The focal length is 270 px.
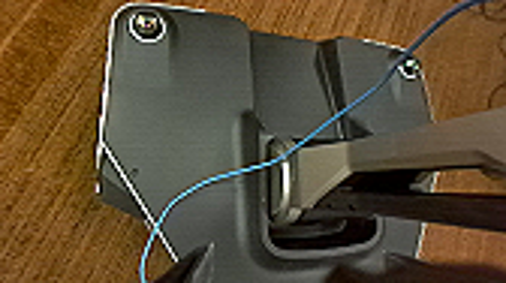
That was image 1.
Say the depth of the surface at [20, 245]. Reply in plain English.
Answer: Looking through the camera, the surface at [20, 245] is about 23.3 inches away.
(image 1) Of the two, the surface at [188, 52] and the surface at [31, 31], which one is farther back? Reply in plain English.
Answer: Depth comparison of the surface at [188, 52] and the surface at [31, 31]: the farther is the surface at [31, 31].
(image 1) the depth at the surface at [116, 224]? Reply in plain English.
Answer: The surface at [116, 224] lies at roughly 25.3 inches from the camera.
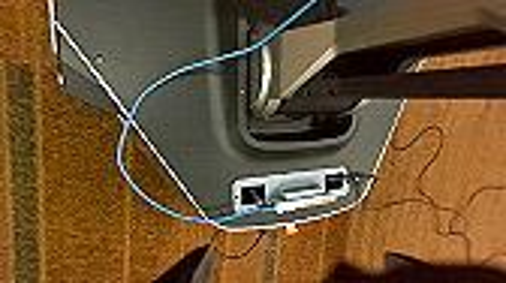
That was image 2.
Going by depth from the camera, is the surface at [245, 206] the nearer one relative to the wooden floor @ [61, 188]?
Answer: yes
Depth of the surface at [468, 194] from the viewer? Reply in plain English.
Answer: Seen from the camera, the surface at [468, 194] lies at a depth of 48.7 inches.
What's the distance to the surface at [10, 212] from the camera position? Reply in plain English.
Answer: The surface at [10, 212] has a depth from the camera of 23.6 inches.
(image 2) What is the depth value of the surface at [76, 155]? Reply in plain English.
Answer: The photo places the surface at [76, 155] at a depth of 24.5 inches.
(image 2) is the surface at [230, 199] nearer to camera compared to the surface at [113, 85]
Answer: no
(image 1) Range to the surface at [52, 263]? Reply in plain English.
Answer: The depth of the surface at [52, 263] is 23.8 inches.
